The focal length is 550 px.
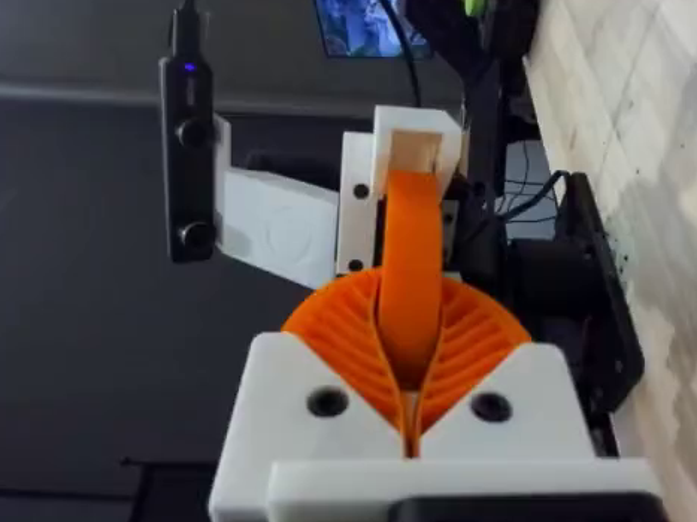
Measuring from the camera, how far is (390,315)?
139mm

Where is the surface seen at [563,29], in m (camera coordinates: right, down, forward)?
(0.228, -0.247, 0.558)

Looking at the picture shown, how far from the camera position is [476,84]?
39.15 inches

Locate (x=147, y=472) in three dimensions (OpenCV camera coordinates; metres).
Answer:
(-0.698, 0.738, 1.985)

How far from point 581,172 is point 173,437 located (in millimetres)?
2146

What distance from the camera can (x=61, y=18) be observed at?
3.116 metres

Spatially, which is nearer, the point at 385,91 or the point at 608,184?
the point at 608,184

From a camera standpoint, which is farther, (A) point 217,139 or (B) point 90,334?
(B) point 90,334

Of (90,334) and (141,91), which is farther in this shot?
(141,91)

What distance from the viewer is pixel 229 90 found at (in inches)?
138.58

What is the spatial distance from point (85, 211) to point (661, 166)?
3150mm

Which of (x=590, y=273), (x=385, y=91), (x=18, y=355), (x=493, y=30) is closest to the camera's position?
(x=590, y=273)

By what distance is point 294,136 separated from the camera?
3363 mm

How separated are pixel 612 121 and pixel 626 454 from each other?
25.1 centimetres

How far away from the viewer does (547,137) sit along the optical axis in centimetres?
59.8

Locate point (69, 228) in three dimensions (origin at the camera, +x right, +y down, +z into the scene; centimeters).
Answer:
(-144.2, -16.9, 296.5)

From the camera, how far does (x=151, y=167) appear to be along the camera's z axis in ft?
10.587

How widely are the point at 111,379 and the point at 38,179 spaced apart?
55.99 inches

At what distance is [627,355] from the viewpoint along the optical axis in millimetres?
349

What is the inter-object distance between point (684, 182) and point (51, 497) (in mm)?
2440

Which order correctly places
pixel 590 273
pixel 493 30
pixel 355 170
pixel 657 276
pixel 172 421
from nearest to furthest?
pixel 355 170, pixel 657 276, pixel 590 273, pixel 493 30, pixel 172 421

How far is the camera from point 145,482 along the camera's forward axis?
195.7 cm

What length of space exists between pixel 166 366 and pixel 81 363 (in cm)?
37.2
